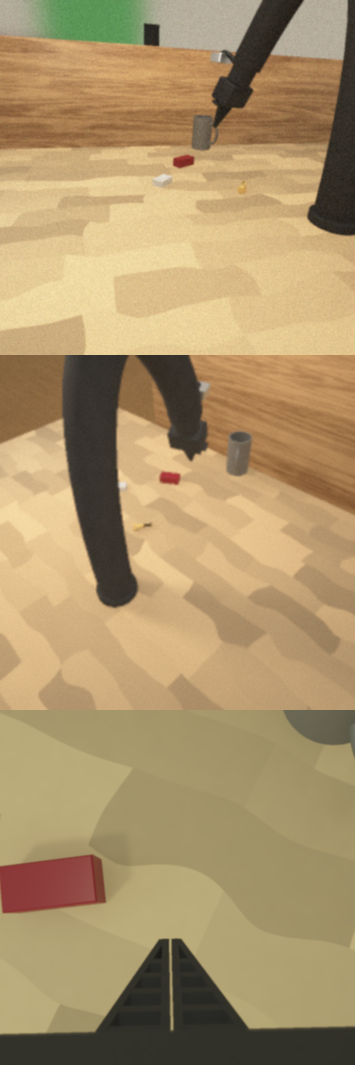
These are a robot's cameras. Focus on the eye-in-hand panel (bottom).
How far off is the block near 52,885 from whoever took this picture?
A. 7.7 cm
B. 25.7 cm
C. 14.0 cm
B
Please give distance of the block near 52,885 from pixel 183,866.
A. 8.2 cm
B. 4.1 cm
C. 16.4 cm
A
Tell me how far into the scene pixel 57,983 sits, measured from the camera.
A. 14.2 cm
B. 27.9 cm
B
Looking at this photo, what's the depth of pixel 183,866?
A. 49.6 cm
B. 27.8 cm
B
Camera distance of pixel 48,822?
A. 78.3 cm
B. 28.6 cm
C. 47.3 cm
B
